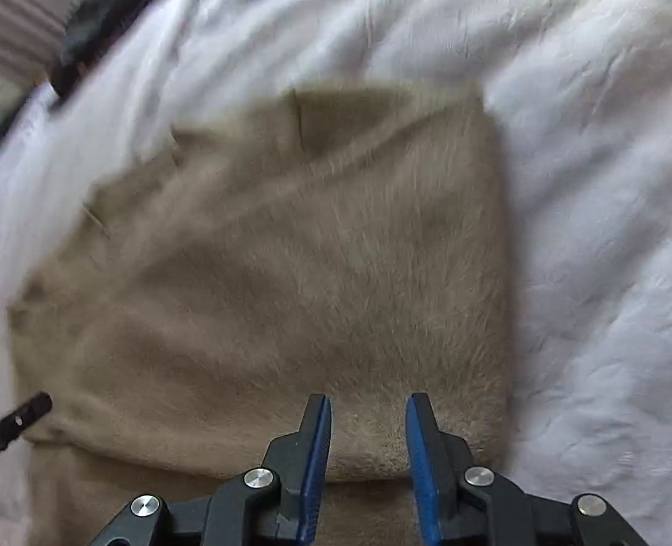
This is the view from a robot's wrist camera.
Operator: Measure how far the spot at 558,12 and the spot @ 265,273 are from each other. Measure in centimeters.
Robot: Approximately 21.3 cm.
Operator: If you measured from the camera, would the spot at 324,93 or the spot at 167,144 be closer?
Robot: The spot at 324,93.
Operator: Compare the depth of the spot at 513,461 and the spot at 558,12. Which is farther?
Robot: The spot at 558,12.
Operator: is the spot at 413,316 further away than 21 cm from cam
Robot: No.
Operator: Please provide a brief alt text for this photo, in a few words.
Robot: Gripper above brown fabric on white bedding
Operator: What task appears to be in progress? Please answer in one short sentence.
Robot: The robot appears to be folding or arranging a piece of cloth.
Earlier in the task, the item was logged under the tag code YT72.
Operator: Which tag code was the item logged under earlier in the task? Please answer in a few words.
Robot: Tag code YT72
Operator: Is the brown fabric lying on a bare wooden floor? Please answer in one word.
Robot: No
